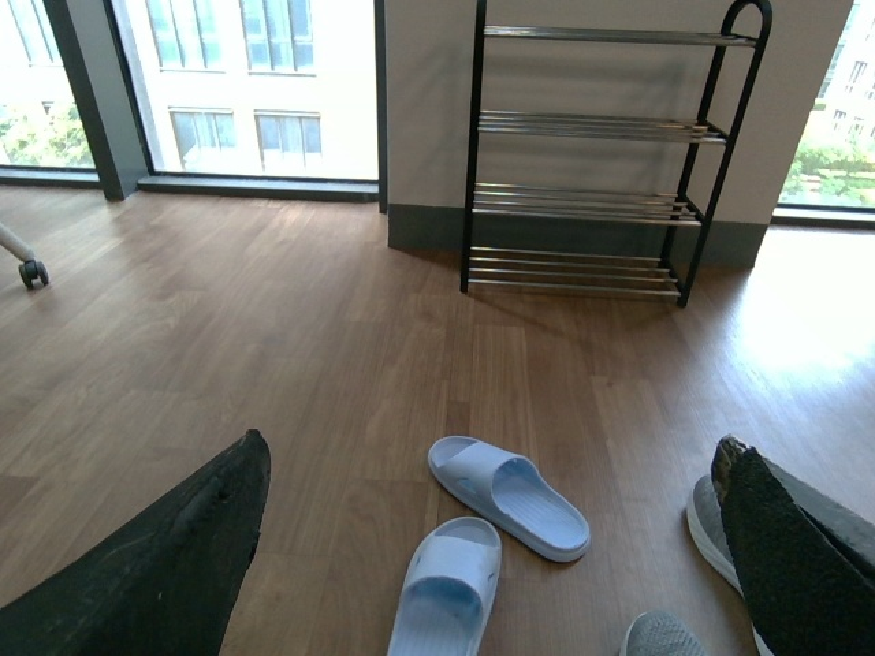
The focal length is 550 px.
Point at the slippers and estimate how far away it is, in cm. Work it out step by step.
Position in the image: (446, 591)
Endpoints: (405, 580), (494, 600)
Size in pixels = √((494 - 405)² + (600 - 580)²) = 91 px
Real size ≈ 9.5 cm
Depth = focal length × real size / size in pixels = 550 × 9.5 / 91 = 57.4 cm
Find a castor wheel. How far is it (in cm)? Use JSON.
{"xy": [26, 271], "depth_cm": 123.6}
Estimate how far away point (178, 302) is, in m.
1.158
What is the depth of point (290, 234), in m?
1.491
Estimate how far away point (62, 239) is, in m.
1.464
